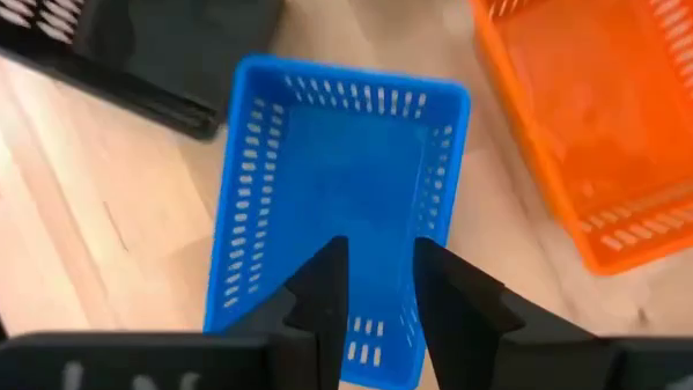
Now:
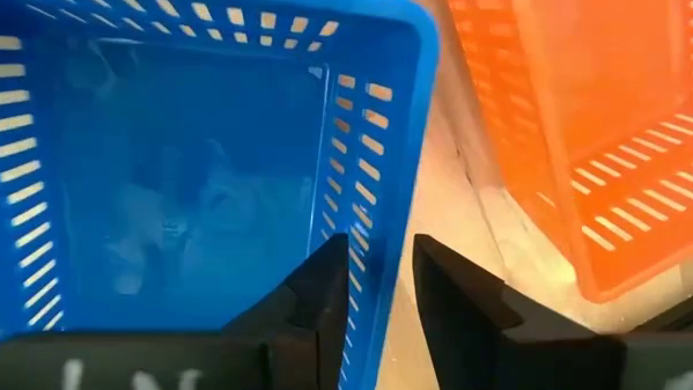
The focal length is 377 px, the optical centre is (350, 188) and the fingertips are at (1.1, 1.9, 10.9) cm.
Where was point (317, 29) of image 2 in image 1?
[417, 100]
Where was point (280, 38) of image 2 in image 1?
[400, 108]
